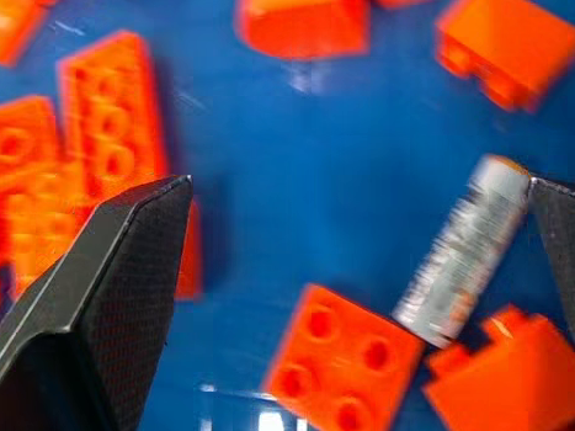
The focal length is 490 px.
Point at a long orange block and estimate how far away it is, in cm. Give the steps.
Location: (345, 363)
Edge pixels: (282, 343), (401, 397)
Size in the image = sqrt((401 - 282)^2 + (397 - 343)^2) = 131 px
Physical size: about 2.9 cm
Depth = focal length * physical size / size in the image = 490 * 2.9 / 131 = 10.8 cm
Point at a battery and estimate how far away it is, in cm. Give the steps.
Location: (452, 277)
Edge pixels: (418, 336), (516, 163)
Size in the image = sqrt((516 - 418)^2 + (336 - 163)^2) = 199 px
Physical size: about 4.6 cm
Depth = focal length * physical size / size in the image = 490 * 4.6 / 199 = 11.3 cm
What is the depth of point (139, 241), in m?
0.076
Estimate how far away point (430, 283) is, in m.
0.113
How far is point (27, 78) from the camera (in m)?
0.193
